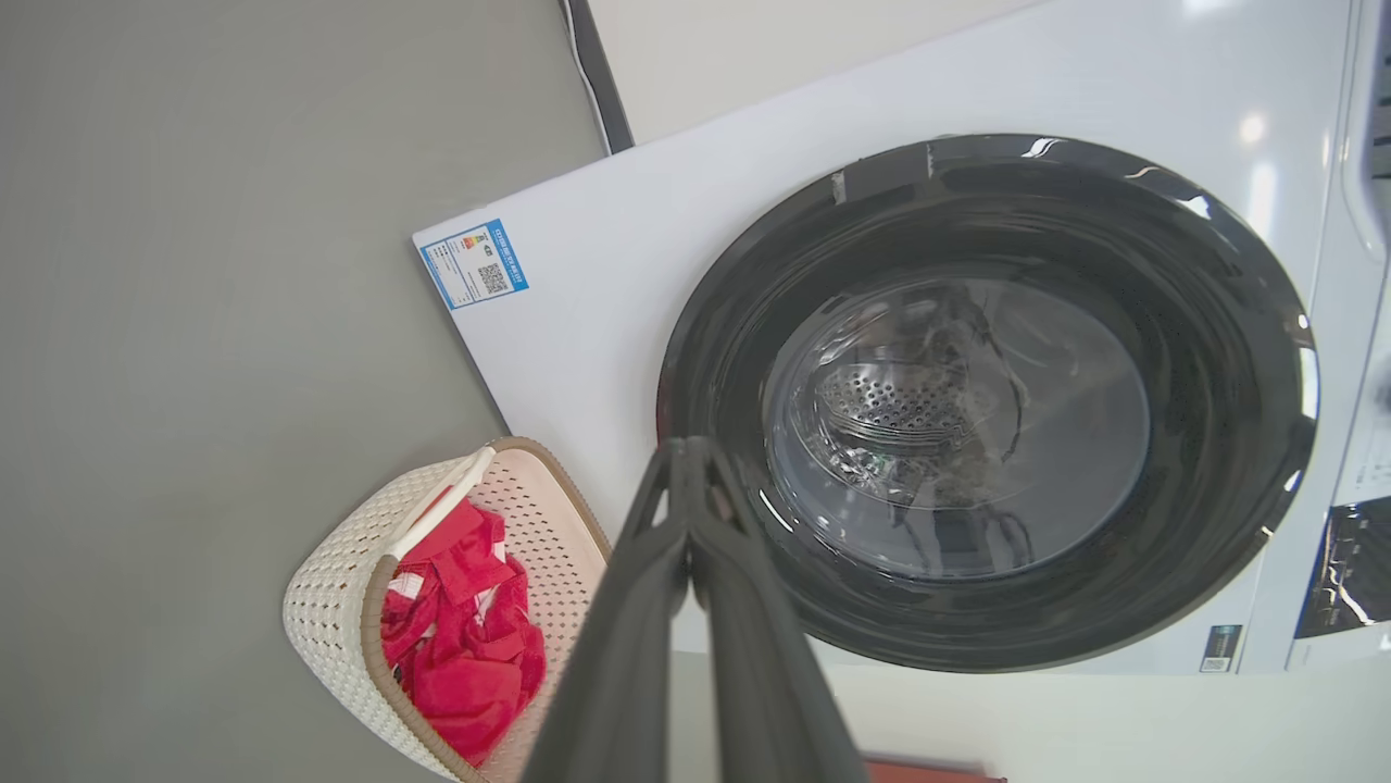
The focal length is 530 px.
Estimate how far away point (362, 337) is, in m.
0.53
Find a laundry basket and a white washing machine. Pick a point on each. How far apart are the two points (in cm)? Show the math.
Laundry basket: at (524, 491), depth ≈ 58.5 cm
White washing machine: at (987, 278), depth ≈ 42.2 cm
Gap in the image plane ≈ 46.5 cm
Depth gap = 58.5 - 42.2 = 16.3 cm
Straight-line distance = √(gap in the image plane² + depth gap²) = √(46.5² + 16.3²) = 49.3 cm
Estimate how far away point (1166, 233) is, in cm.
33.4
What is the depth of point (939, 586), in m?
0.56
